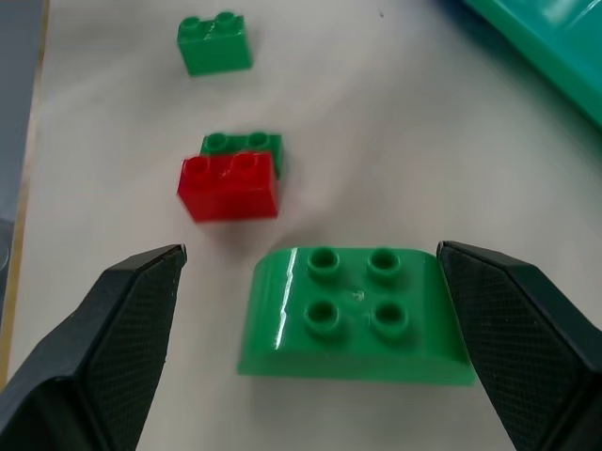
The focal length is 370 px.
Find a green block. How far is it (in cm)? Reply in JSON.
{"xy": [335, 314], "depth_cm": 8.7}
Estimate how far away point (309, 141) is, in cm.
15.8
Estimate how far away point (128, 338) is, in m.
0.066
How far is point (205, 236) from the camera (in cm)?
14.0
